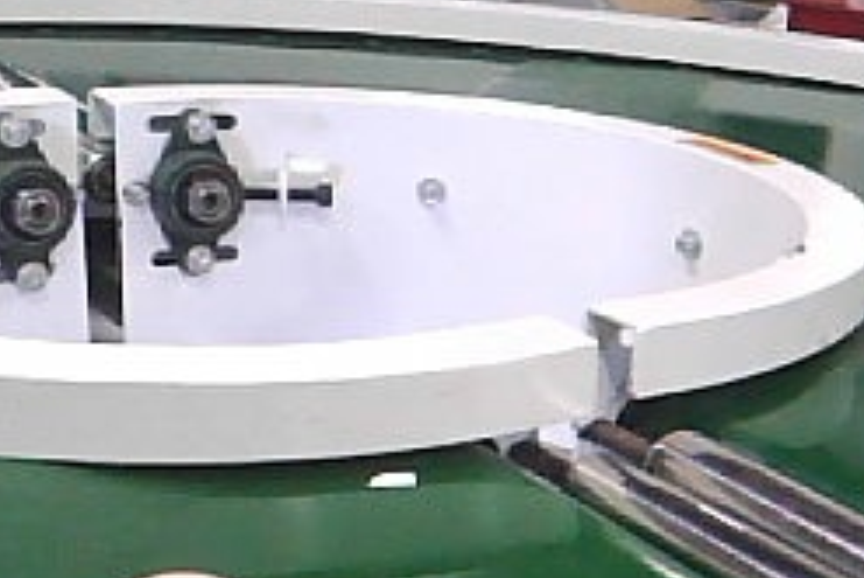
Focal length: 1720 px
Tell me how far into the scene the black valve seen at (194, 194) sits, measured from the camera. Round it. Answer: It's roughly 110cm from the lens.
